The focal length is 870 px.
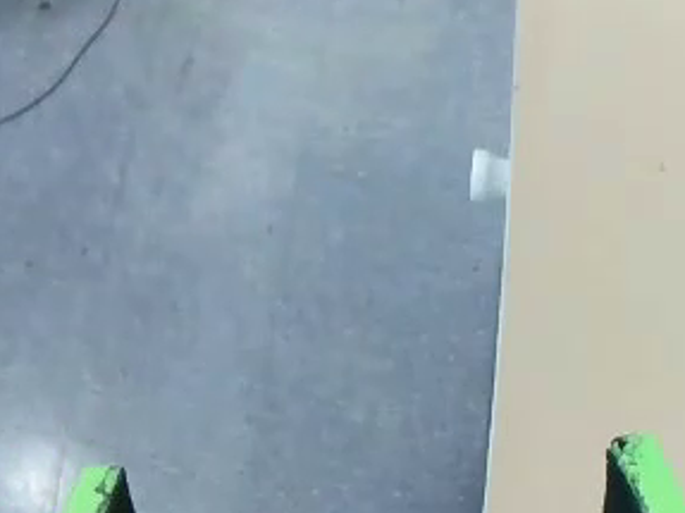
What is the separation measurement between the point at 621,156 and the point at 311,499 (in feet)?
3.364

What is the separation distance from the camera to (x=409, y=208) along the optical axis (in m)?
1.444

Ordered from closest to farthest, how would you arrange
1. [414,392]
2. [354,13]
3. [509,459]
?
[509,459], [414,392], [354,13]

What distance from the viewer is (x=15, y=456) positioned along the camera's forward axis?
55.70 inches

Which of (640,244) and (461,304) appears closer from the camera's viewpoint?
(640,244)

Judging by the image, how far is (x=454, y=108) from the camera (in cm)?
148.4

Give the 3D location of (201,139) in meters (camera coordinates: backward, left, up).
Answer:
(-1.532, 0.254, 0.209)

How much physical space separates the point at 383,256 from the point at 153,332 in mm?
407

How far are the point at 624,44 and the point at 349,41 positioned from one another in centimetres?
115.6

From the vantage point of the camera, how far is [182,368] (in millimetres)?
1414

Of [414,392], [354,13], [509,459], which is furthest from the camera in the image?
[354,13]

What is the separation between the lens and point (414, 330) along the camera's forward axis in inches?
54.52

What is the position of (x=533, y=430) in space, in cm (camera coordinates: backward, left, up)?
(-38.3, -8.7, -8.0)

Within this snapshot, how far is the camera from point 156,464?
1.372 metres

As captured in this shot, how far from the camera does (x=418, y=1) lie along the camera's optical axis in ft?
5.113

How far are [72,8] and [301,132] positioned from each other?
0.579 meters

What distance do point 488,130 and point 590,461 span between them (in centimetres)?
114.0

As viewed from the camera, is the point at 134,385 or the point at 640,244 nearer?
the point at 640,244

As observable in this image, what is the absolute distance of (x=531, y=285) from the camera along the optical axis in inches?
15.86

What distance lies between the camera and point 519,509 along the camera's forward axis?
0.374 m

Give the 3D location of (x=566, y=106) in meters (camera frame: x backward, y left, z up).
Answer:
(-0.428, -0.114, 0.077)

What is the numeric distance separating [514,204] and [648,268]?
73mm

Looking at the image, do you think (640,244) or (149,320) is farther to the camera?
(149,320)
